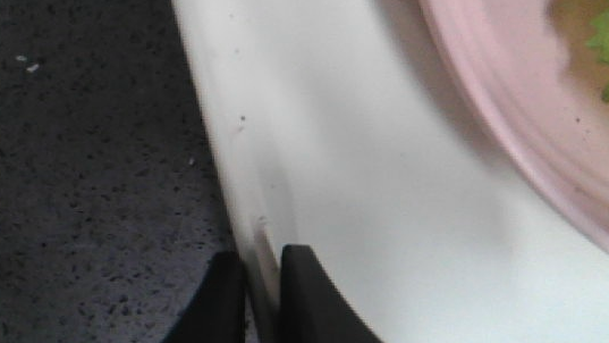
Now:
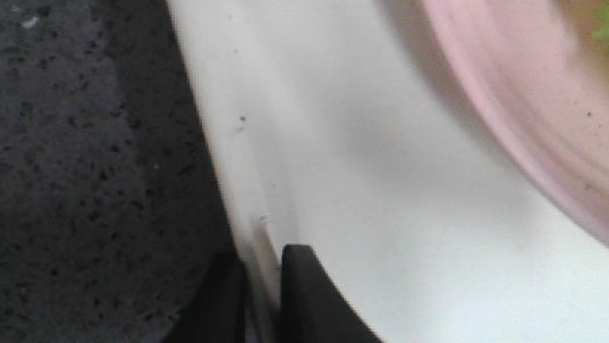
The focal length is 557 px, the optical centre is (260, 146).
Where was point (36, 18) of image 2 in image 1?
[37, 65]
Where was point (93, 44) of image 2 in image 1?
[75, 84]
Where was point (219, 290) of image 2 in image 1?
on the gripper
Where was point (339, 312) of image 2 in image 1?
on the gripper
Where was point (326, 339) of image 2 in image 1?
on the gripper
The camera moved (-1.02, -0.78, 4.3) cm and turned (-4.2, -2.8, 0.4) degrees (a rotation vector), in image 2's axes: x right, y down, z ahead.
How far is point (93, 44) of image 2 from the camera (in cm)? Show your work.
In image 1: (75, 84)
Lens distortion: small
With the camera's turn undone = (75, 84) rotated by (4.2, 2.8, -0.4) degrees = (102, 45)
Disparity in x = 102 − 93 = 9 px, too small to triangulate
Depth ≈ 11.5 cm
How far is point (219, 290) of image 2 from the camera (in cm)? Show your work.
In image 1: it moves with the camera, so can't triangulate
Depth ≈ 9.5 cm
